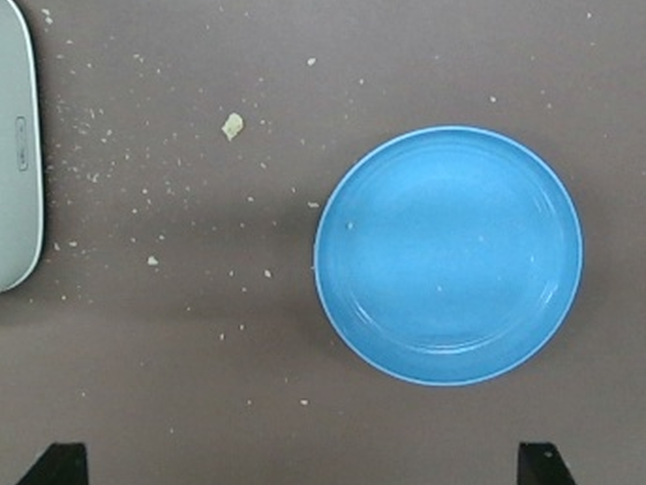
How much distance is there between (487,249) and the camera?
551 millimetres

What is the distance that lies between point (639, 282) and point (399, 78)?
0.247 m

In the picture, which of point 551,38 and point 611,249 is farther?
point 611,249

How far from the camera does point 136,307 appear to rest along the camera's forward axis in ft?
1.894

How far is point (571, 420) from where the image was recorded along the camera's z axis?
59.1 centimetres

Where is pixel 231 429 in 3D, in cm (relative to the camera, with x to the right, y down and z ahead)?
(-7.2, 14.9, 60.1)

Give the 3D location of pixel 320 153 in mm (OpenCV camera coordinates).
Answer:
(-2, -67, 543)

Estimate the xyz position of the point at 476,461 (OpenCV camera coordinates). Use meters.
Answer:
(0.125, 0.177, 0.602)

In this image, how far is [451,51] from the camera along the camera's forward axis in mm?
522

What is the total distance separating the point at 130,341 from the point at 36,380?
0.083 meters

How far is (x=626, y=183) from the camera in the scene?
0.543 metres

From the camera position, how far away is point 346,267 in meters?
0.555

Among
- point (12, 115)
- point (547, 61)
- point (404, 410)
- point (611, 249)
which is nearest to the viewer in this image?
point (12, 115)

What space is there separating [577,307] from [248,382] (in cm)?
26.6

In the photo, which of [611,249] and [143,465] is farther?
[143,465]

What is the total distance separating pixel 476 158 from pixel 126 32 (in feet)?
0.891

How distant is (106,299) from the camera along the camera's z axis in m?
0.576

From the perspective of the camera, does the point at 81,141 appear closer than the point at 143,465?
Yes

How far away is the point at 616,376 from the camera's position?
58.1 cm

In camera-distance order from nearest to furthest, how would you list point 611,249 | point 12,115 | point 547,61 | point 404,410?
point 12,115 < point 547,61 < point 611,249 < point 404,410

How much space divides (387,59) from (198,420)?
32.1 centimetres

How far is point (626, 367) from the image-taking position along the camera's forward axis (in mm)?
579

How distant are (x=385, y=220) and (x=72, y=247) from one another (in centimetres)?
24.1
